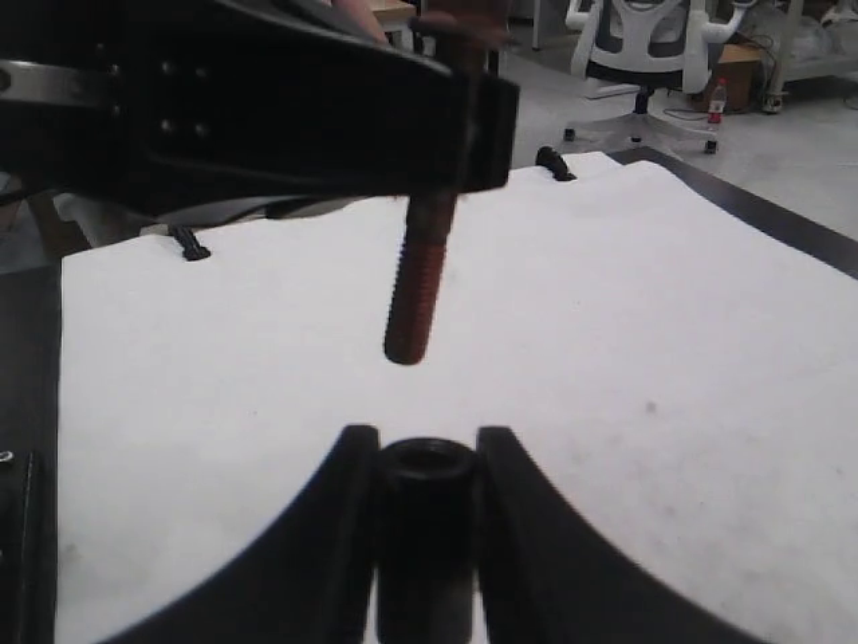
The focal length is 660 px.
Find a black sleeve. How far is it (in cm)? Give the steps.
Location: (425, 526)
Edges: (379, 539), (476, 543)
Size in pixels = √((476 - 379)² + (543 - 539)²) = 97 px
Real size ≈ 1.6 cm
Depth = focal length · real size / size in pixels = 660 · 1.6 / 97 = 10.9 cm
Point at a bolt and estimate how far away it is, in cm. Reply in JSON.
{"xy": [417, 289], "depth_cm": 13.1}
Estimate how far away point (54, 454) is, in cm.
39.7
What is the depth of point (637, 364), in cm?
45.2
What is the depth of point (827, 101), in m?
3.055
